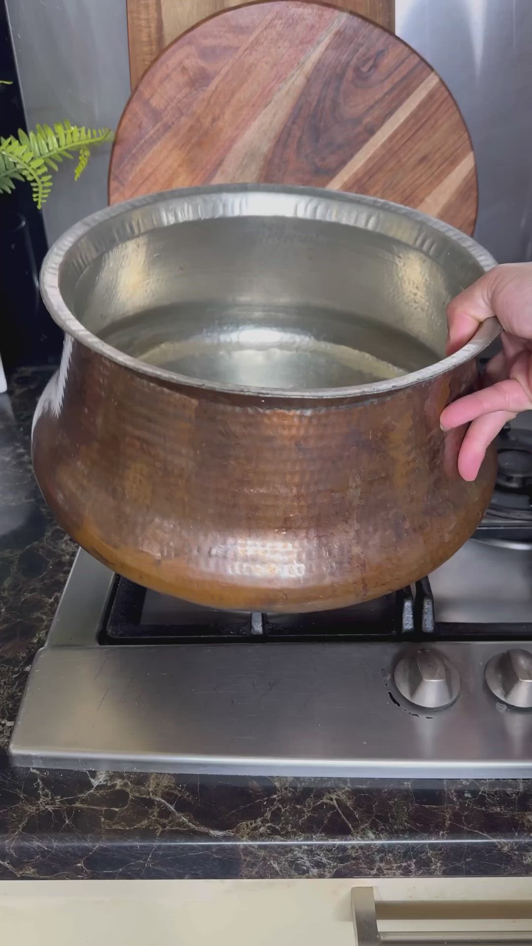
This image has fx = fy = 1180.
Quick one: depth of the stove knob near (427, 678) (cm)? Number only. 76.0
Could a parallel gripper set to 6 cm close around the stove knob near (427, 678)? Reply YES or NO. YES
